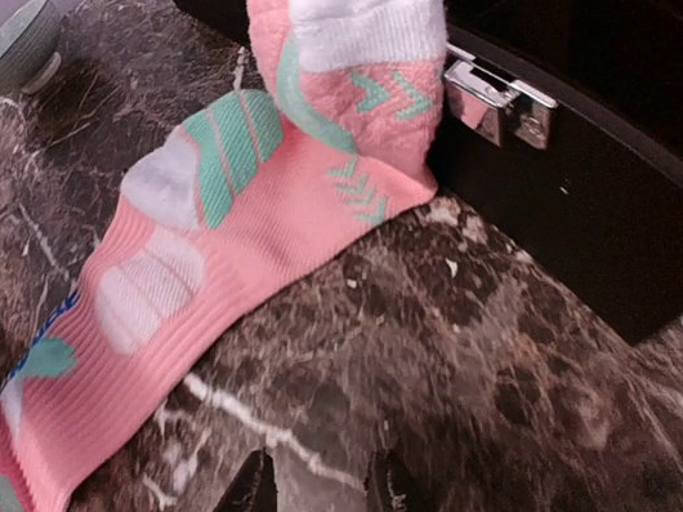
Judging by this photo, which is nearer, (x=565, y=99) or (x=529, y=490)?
(x=565, y=99)

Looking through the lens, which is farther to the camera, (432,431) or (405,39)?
(432,431)

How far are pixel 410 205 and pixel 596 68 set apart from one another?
8.3 cm

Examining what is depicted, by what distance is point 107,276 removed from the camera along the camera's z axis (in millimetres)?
175

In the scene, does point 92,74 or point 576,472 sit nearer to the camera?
point 576,472

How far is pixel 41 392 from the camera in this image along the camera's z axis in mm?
161

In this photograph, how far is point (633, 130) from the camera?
67mm

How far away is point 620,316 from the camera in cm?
11.2

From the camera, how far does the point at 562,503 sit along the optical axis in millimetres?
107

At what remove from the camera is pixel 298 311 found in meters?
0.157

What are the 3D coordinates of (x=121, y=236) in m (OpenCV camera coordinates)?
(-0.098, -0.008, 0.180)

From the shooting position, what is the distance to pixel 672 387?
109mm

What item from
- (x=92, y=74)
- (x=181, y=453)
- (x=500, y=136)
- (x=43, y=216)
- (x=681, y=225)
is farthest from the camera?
(x=92, y=74)

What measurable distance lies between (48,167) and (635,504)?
1.164 feet

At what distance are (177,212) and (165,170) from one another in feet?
0.078

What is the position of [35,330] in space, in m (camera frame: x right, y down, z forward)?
(-0.163, 0.041, 0.195)

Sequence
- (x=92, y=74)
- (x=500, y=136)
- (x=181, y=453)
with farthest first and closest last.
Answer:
(x=92, y=74), (x=181, y=453), (x=500, y=136)

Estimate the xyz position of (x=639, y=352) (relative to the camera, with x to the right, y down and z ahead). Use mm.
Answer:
(95, 31, 117)

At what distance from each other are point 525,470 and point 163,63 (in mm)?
292

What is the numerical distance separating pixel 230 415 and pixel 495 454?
0.299 feet

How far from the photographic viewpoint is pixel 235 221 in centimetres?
16.5

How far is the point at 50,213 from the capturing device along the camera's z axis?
229mm

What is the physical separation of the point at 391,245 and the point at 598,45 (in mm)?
103
